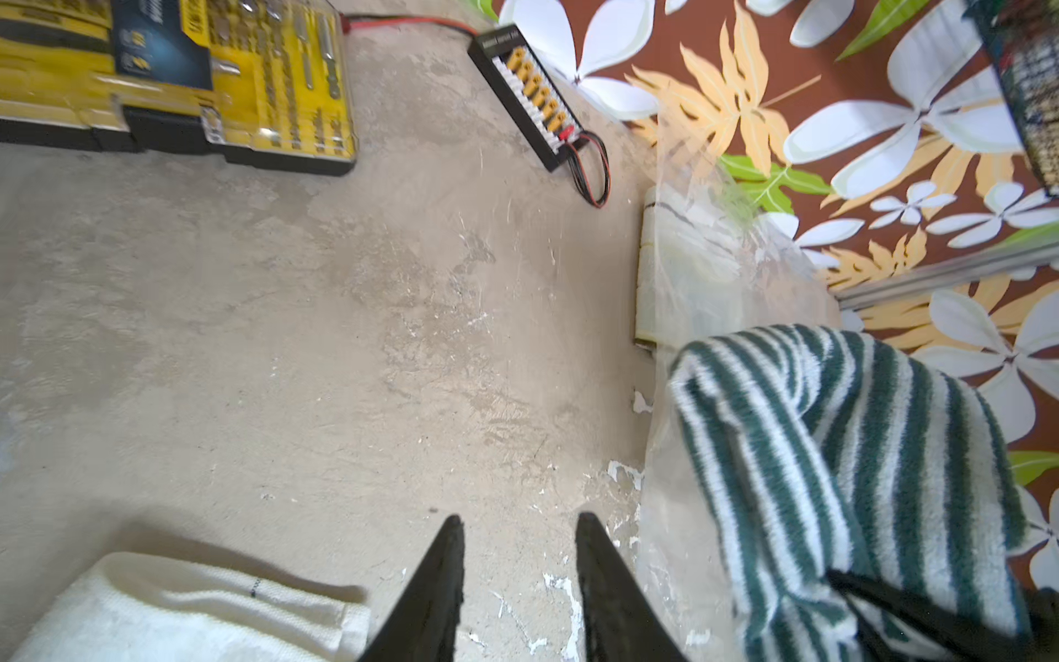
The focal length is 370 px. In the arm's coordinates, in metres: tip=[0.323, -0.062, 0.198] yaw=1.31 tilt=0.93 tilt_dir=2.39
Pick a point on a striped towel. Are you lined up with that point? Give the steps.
Striped towel: pixel (847, 449)
Spot straight below the gripper: (375, 487)
Offset right in the picture: about 0.195 m
Offset up in the picture: about 0.020 m
Picture right, in the arm's axes = (cos(yaw), sin(yaw)) = (cos(1.31), sin(1.31)) = (0.258, 0.966)
Picture up, in the arm's axes = (-sin(yaw), cos(yaw)) = (-0.966, 0.258)
Move = offset right * picture right + offset up * picture up = 0.195 * (0.258, 0.966) + 0.020 * (-0.966, 0.258) = (0.031, 0.194) m
Goal = tip + move = (0.323, -0.062) + (0.031, 0.194) = (0.354, 0.132) m
Length of the move = sqrt(0.031^2 + 0.194^2) = 0.196 m
Lined up (within 0.02 m)? 0.196 >= 0.02, so no
